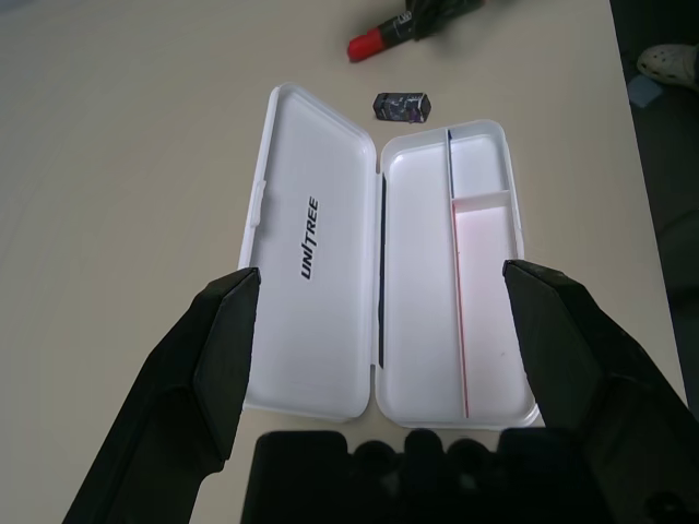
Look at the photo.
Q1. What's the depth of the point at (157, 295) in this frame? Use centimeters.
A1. 33.4 centimeters or so.

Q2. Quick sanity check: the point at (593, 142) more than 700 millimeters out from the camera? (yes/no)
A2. no

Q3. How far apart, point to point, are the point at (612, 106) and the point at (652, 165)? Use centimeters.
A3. roughly 91.7 centimeters

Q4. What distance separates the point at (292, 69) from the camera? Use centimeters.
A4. That's 40.3 centimeters.

